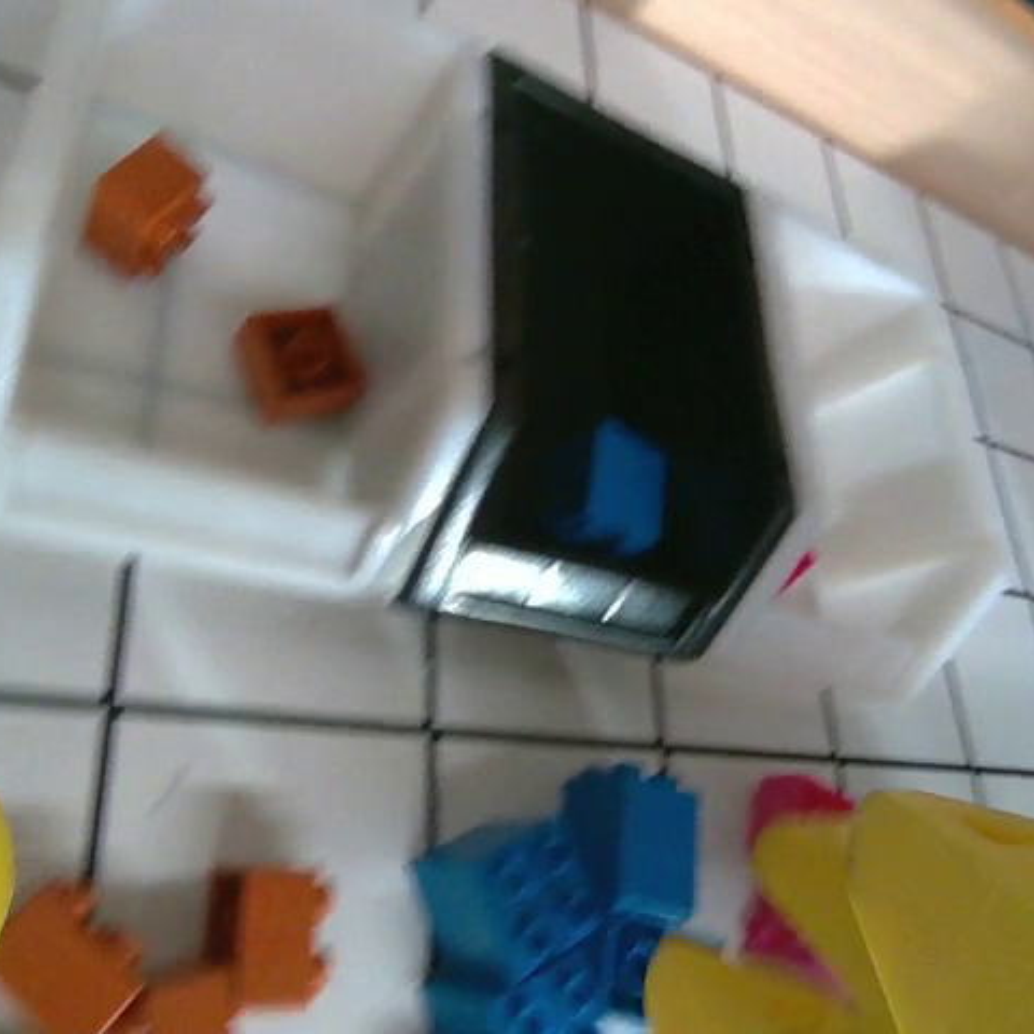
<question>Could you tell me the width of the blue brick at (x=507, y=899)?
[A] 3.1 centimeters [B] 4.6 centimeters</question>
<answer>B</answer>
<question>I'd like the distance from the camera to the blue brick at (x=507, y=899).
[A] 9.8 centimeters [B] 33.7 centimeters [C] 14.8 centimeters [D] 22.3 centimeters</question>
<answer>D</answer>
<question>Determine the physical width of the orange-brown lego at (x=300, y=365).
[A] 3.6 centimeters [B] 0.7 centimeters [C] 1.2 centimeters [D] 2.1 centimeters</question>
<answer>A</answer>
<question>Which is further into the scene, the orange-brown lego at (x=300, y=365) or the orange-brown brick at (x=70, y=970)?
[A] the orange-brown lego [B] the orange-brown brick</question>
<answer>A</answer>
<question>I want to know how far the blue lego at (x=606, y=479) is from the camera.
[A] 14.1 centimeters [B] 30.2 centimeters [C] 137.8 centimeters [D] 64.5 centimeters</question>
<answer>B</answer>
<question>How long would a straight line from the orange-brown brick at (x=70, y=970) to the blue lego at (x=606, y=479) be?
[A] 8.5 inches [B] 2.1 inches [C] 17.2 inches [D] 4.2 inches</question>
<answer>A</answer>
